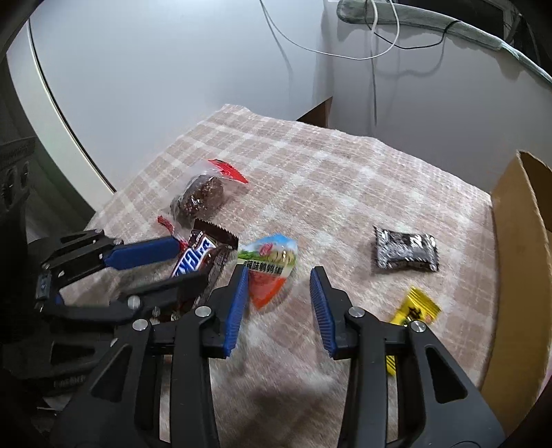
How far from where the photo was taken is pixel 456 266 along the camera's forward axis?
0.342 feet

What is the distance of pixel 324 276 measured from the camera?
106 mm

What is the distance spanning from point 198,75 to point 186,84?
0.080ft

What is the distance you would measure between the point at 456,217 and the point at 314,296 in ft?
0.437

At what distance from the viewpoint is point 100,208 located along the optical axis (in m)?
0.214

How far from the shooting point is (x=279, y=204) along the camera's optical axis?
163mm

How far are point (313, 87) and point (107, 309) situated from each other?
1.928 feet

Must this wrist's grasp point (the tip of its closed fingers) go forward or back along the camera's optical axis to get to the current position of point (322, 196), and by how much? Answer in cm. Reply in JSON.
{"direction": "forward", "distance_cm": 3.0}

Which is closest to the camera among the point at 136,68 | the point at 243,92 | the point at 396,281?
the point at 396,281

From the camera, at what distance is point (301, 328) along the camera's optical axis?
10.7cm

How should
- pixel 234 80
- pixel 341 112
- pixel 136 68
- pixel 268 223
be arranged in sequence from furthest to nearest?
pixel 341 112
pixel 234 80
pixel 136 68
pixel 268 223

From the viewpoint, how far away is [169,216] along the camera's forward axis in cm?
17.5

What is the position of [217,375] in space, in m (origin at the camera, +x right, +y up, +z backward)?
(-0.034, -0.090, -0.094)

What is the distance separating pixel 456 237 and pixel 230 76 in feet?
1.242

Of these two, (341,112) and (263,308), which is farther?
(341,112)

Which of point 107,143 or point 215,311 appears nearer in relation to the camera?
point 215,311

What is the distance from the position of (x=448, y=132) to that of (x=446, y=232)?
0.473 metres

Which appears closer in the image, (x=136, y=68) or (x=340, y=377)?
(x=340, y=377)

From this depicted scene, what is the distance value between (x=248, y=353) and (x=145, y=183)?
21.6 cm

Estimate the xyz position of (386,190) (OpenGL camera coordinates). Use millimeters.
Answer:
(88, 22, -153)

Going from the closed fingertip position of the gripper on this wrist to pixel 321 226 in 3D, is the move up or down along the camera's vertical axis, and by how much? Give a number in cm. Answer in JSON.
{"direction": "up", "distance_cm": 3.0}

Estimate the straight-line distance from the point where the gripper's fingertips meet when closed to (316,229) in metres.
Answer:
0.041

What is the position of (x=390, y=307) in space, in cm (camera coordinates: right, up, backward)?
(6.5, -5.2, -10.2)

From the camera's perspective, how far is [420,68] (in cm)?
32.4

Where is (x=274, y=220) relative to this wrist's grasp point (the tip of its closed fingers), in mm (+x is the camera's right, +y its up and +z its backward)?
(-3, 34, -26)

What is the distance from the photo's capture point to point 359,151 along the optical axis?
182 millimetres

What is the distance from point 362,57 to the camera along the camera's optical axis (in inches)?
15.95
